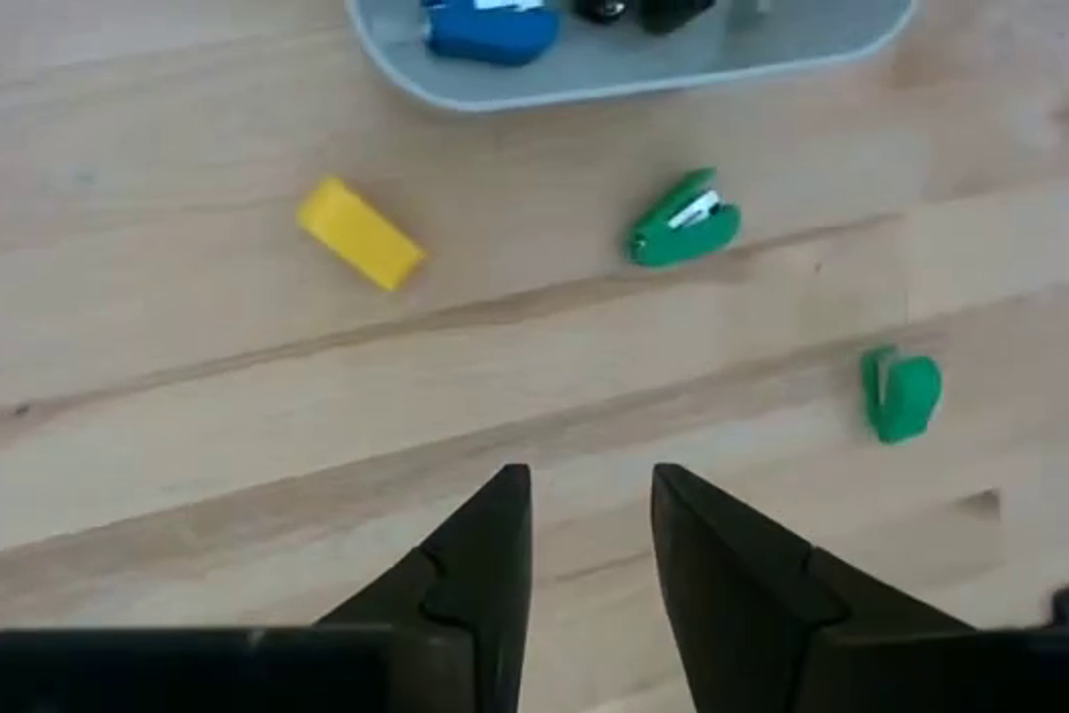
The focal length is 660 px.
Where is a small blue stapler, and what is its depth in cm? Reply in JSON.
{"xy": [478, 41], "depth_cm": 19.4}
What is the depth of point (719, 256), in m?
0.252
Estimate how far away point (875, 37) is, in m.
0.158
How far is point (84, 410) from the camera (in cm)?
21.4
